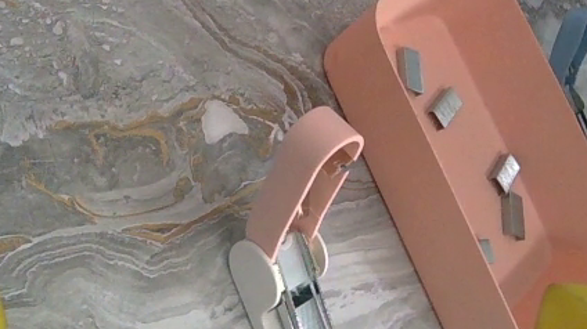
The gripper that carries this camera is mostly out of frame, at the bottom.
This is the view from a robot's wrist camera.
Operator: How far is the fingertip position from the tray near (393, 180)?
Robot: Around 165 millimeters.
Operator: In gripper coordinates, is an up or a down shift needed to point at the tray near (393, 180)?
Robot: Down.
